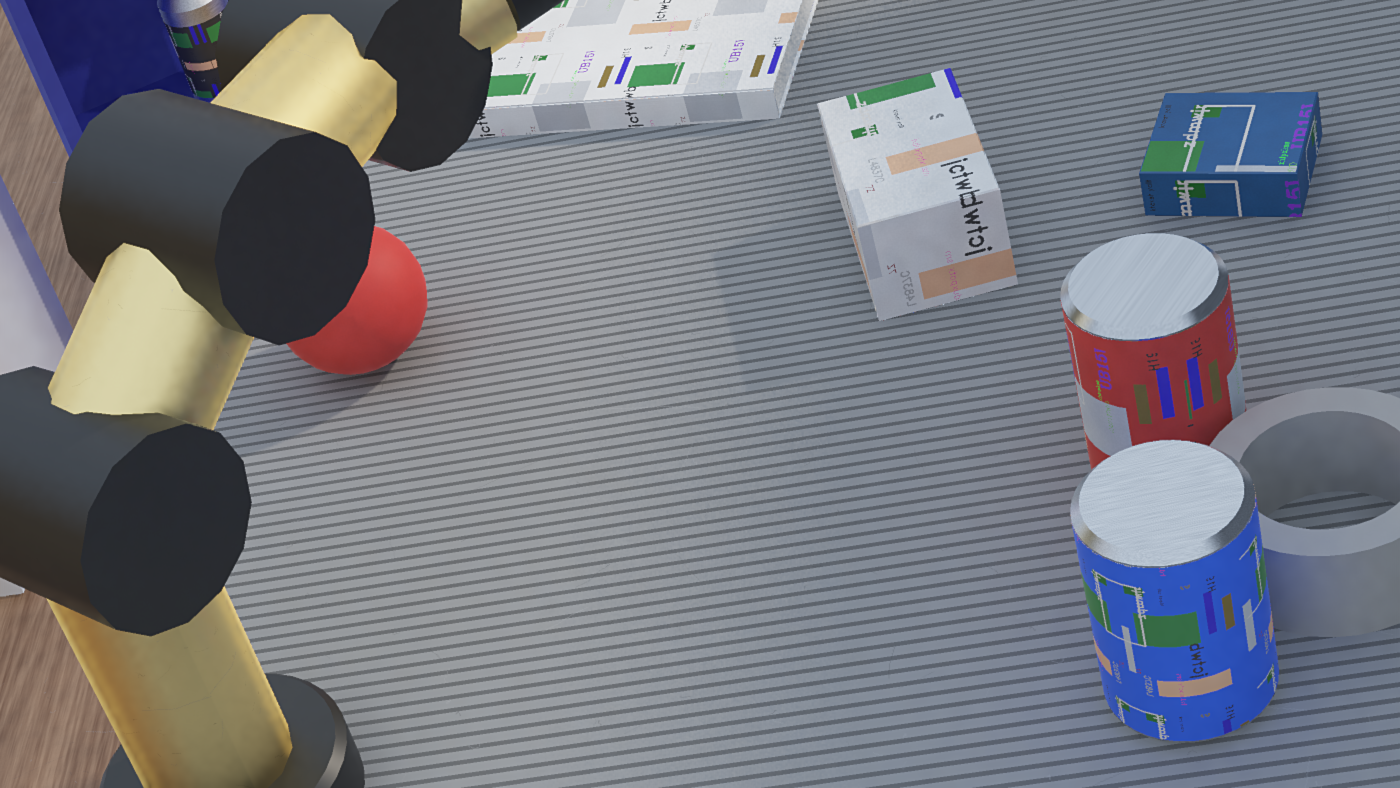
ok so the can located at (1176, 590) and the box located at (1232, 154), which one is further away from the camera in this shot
The box

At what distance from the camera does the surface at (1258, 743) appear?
1.14m

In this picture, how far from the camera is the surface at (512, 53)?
1.66m

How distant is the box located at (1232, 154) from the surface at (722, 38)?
0.35m

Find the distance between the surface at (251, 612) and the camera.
1.35m

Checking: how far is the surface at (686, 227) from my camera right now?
1.52m

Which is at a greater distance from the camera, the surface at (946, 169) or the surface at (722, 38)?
The surface at (722, 38)

